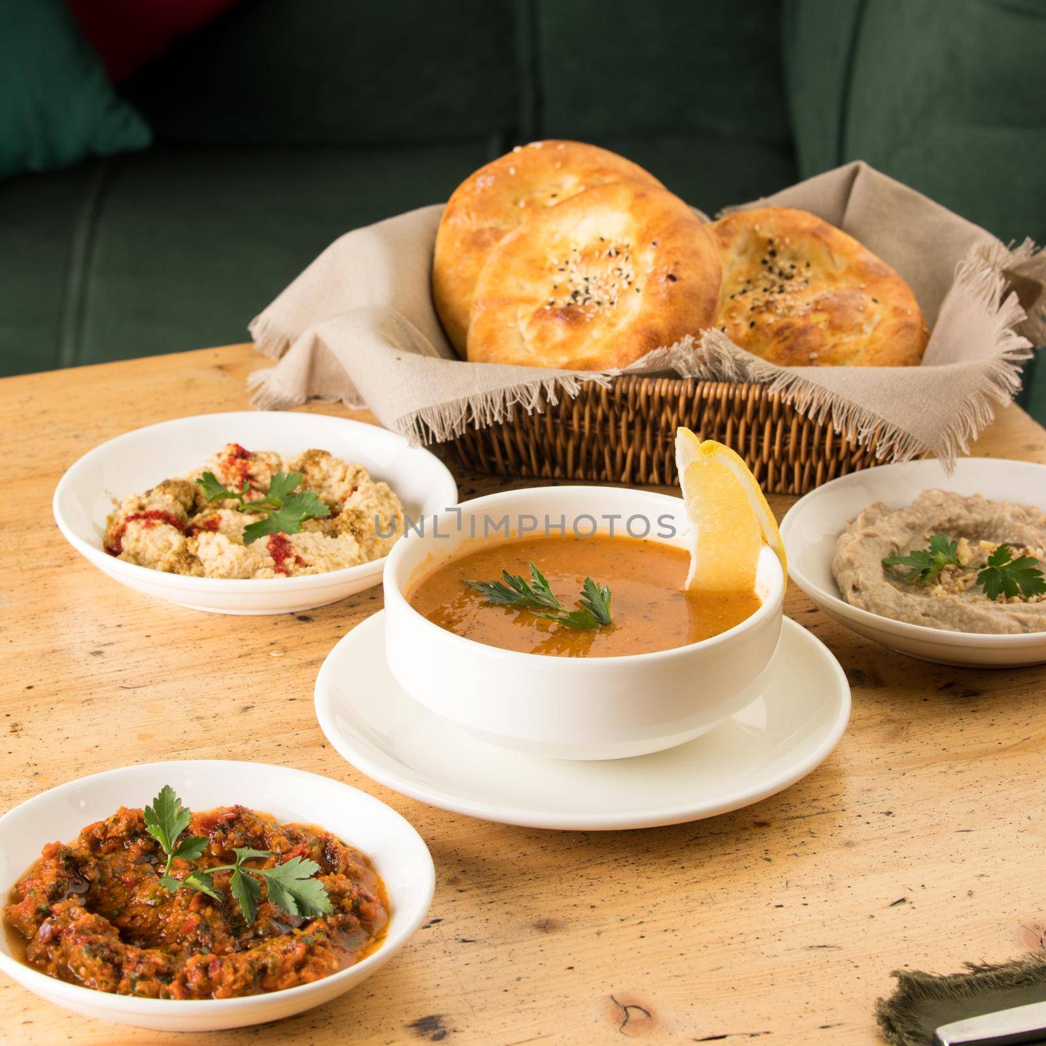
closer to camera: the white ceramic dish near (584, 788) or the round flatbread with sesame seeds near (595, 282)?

The white ceramic dish.

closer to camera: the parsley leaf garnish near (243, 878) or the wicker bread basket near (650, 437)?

The parsley leaf garnish.

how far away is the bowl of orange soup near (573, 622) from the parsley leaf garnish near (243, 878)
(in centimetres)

12.8 cm.

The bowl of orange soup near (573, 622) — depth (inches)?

21.5 in.

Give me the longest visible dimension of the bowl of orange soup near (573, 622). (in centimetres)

12.0 cm.

